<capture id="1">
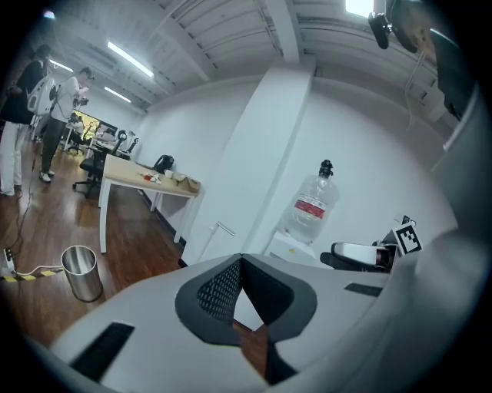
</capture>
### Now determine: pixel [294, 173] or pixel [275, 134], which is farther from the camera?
Pixel [294, 173]

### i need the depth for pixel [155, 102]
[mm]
3074 millimeters

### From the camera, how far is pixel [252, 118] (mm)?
961 millimeters

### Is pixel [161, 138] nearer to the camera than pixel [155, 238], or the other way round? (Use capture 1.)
Pixel [155, 238]

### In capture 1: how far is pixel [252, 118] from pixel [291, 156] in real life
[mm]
514 millimeters

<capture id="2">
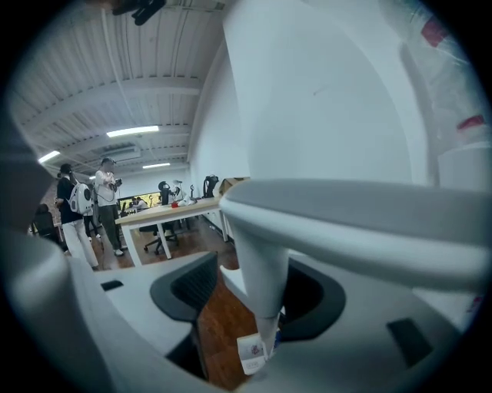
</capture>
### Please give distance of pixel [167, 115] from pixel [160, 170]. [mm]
2385 millimeters

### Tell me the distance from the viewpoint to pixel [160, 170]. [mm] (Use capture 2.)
3987 millimeters

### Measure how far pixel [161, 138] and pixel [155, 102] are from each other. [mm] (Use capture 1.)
2839 millimeters

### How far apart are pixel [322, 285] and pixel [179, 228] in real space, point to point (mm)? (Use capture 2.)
3209 millimeters

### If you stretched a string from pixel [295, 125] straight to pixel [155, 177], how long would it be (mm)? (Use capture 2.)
5221 millimeters

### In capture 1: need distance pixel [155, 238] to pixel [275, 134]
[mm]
1761 millimeters

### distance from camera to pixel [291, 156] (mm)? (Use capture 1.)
1017 millimeters

